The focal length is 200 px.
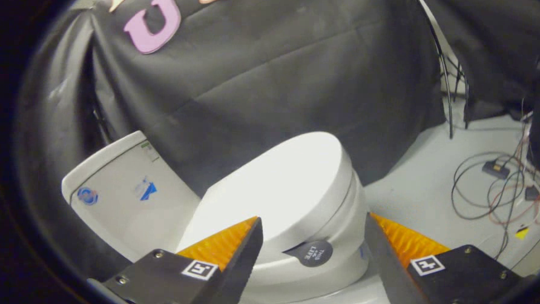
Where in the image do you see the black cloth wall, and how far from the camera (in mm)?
(285, 52), 579 mm

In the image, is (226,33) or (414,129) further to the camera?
(414,129)

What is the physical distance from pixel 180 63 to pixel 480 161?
4.377 ft

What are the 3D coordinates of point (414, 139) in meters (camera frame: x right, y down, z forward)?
(0.691, -0.065, 0.776)

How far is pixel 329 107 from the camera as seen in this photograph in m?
0.66

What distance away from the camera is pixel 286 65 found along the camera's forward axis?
60.1 centimetres

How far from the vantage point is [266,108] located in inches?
26.84

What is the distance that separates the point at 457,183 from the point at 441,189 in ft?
0.27

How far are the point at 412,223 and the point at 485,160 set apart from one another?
1.640ft

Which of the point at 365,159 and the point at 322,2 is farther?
the point at 365,159

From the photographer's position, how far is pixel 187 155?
812mm

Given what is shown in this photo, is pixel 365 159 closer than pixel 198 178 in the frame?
Yes

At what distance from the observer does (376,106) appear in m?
0.64

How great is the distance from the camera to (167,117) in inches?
28.82

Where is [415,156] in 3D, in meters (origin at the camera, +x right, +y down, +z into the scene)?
(0.727, 0.034, 0.809)

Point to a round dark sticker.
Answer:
[312,252]

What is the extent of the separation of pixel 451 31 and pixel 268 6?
765 millimetres

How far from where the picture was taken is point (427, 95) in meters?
0.65

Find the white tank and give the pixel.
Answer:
(121, 191)

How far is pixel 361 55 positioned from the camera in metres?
0.54
